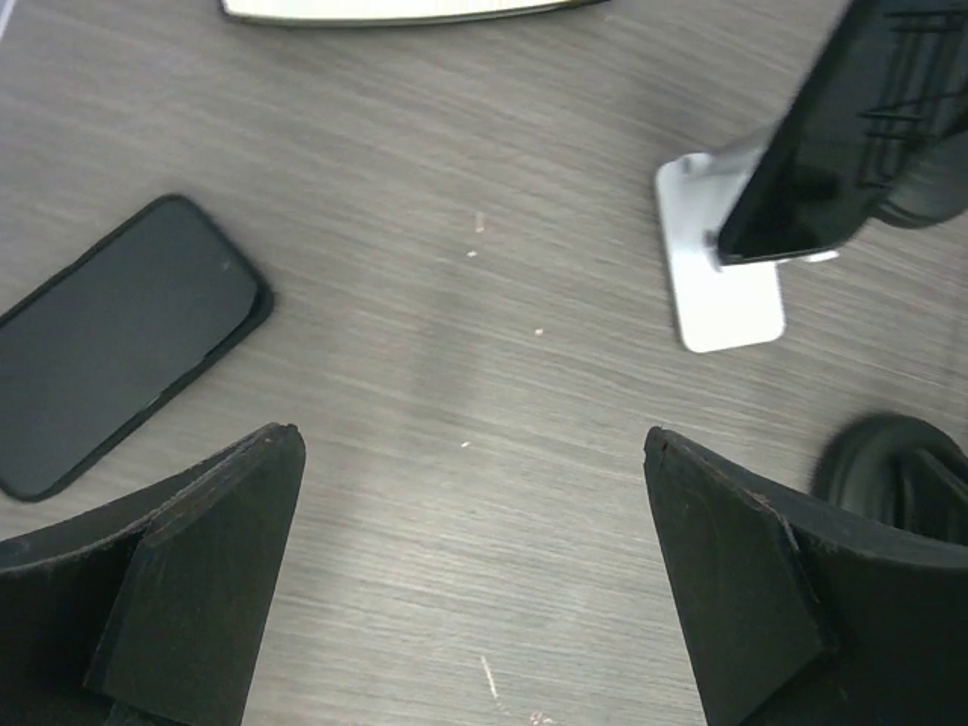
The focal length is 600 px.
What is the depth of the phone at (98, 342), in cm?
26.8
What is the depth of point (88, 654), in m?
0.067
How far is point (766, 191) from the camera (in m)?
0.250
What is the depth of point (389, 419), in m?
0.309
